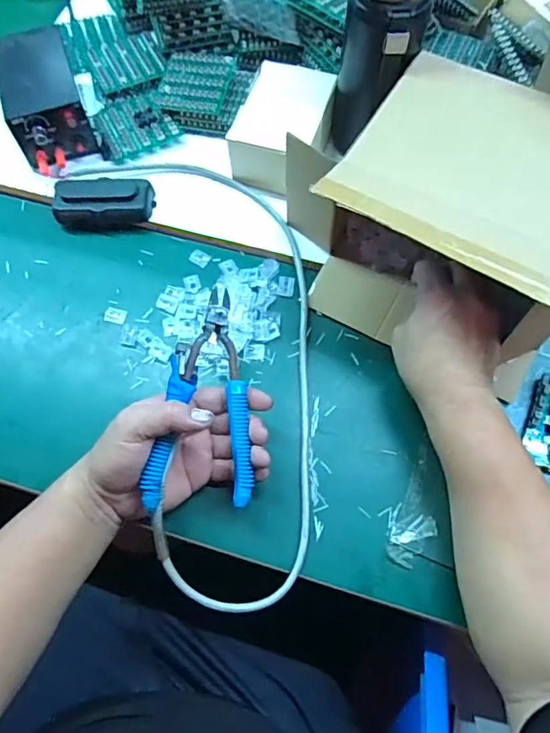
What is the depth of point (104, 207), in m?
0.565
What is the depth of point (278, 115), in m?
0.548
